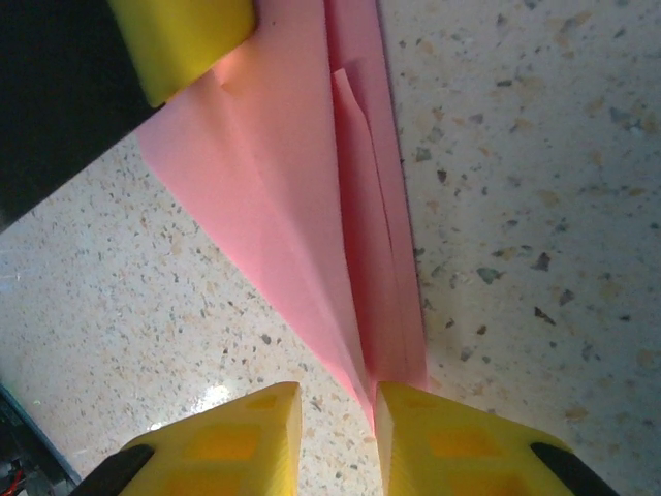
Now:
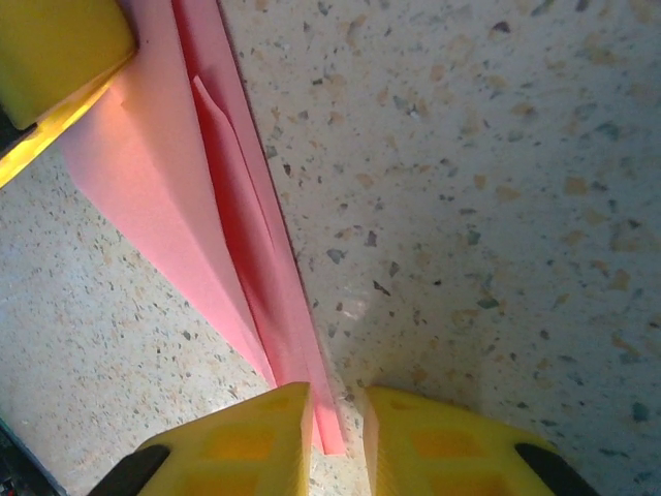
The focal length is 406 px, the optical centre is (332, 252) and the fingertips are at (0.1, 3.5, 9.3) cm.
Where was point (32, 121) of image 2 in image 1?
[165, 99]
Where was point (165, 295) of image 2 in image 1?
[245, 294]
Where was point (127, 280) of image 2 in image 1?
[198, 274]
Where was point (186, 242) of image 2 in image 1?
[279, 241]
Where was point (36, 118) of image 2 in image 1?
[169, 96]
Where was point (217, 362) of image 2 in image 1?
[301, 371]
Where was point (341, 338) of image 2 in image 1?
[476, 363]
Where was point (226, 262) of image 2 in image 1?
[340, 269]
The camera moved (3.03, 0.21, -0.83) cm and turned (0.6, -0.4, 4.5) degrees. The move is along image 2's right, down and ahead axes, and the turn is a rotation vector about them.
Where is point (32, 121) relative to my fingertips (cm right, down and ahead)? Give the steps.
Same point in image 1: (165, 99)
Lens distortion: small
Corrected for the turn = (165, 99) rotated by (-0.6, 0.4, -4.5) degrees = (158, 118)
Parallax in x = 158 − 32 = 126 px
Pixels from centre = 158 − 332 = -174 px
Depth = (focal length × move right − pixels from centre × move ahead) / parallax = (406 × 3.03 − (-174) × (-0.83)) / 126 = (1230.18 − 144.42) / 126 = 1085.76 / 126 = 8.6 cm
Right of the camera = (x − centre x) × depth / focal length = (32 − 332) × 8.6 / 406 = -6.4 cm
Down from the camera = (y − centre y) × depth / focal length = (121 − 252) × 8.6 / 406 = -2.8 cm
Offset = (right, down, depth) − fingertips = (-6.4, -2.8, 8.6) − (0.1, 3.5, 9.3) = (-6.5, -6.3, -0.7) cm
Is that point where the fingertips would close? no
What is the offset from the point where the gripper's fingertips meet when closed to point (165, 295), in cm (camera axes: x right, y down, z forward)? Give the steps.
Same point in image 1: (245, 294)
Lens distortion: small
Corrected for the turn = (245, 294) rotated by (-0.6, 0.4, -4.5) degrees = (252, 305)
Parallax in x = 252 − 165 = 87 px
Pixels from centre = 252 − 332 = -80 px
Depth = (focal length × move right − pixels from centre × move ahead) / parallax = (406 × 3.03 − (-80) × (-0.83)) / 87 = (1230.18 − 66.4) / 87 = 1163.78 / 87 = 13.4 cm
Right of the camera = (x − centre x) × depth / focal length = (165 − 332) × 13.4 / 406 = -5.5 cm
Down from the camera = (y − centre y) × depth / focal length = (295 − 252) × 13.4 / 406 = 1.4 cm
Offset = (right, down, depth) − fingertips = (-5.5, 1.4, 13.4) − (0.1, 3.5, 9.3) = (-5.6, -2.1, 4.1) cm
Is that point where the fingertips would close? no
